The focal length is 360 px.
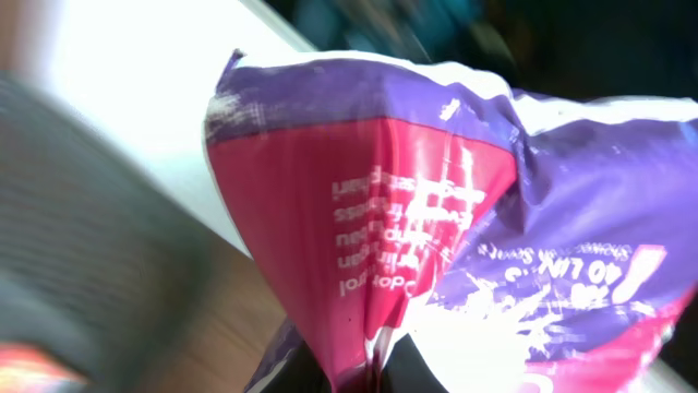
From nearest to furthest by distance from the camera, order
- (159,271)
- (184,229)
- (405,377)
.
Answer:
(405,377), (159,271), (184,229)

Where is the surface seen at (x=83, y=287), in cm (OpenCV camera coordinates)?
(-34.3, 11.5, 44.6)

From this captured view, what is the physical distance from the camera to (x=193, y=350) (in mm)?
522

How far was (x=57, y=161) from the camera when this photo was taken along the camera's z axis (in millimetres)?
481

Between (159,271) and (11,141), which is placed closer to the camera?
(11,141)

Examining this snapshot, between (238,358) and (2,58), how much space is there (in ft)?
1.657

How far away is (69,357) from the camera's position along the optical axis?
0.399 m

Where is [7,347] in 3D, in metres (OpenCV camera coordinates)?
(-0.362, 0.157, 0.368)

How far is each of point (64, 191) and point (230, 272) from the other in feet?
0.902

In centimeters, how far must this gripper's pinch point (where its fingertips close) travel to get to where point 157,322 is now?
52.7

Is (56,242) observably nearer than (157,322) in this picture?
Yes

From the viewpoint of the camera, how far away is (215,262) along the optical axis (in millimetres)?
629

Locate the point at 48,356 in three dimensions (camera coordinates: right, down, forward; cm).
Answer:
(-33.4, 17.4, 38.5)

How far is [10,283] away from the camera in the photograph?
15.30 inches

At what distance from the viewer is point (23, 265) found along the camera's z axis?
42.1cm

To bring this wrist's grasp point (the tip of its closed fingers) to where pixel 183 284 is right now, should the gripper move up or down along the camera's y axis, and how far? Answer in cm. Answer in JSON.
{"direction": "down", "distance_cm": 10.7}

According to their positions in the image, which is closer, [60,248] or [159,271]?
[60,248]

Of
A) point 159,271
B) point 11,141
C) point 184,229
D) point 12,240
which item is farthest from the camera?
point 184,229

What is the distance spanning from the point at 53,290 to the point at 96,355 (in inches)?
3.65

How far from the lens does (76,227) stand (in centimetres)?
47.2

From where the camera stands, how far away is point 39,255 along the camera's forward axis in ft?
1.419

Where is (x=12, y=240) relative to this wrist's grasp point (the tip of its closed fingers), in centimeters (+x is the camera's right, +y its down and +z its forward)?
(-40.9, 1.8, 32.8)

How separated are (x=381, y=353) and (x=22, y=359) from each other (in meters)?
0.486

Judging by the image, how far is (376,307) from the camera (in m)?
0.065

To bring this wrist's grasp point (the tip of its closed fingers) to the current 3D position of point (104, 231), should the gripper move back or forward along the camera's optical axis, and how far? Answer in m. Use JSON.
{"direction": "forward", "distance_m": 0.404}

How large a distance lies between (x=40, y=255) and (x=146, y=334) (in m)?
0.166
